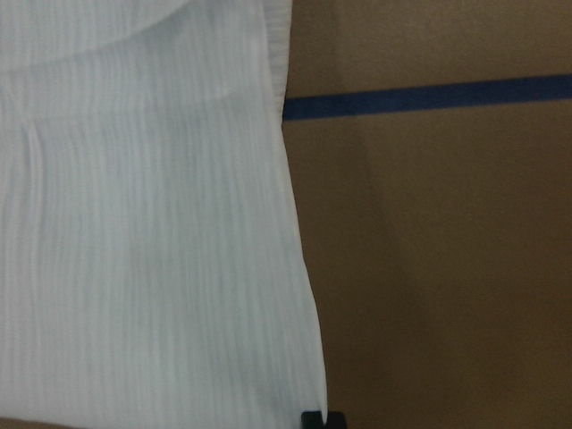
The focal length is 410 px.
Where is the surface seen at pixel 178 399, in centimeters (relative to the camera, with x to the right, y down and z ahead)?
(-5.1, 8.7, 19.3)

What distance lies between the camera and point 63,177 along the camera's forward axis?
0.204 m

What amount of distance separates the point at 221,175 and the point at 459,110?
0.106m

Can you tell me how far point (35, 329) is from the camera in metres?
0.210

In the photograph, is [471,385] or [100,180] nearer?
[471,385]

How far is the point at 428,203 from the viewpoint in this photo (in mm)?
177

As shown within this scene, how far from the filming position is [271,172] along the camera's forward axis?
18.3cm

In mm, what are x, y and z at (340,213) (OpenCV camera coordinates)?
(24, 0, 183)

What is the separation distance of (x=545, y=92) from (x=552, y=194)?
0.041 meters

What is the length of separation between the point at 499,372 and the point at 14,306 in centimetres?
23.3

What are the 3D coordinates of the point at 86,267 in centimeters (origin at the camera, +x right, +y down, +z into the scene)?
(-9.9, 2.7, 20.4)

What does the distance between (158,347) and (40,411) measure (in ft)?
0.249

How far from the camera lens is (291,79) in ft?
0.600

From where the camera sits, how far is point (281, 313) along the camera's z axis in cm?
18.1

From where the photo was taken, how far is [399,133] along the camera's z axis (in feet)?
0.580

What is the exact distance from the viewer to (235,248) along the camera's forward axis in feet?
0.617

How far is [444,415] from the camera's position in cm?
18.1

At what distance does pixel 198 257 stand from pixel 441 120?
0.123 metres

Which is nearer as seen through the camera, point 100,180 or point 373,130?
point 373,130

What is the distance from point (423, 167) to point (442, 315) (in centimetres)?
6.4
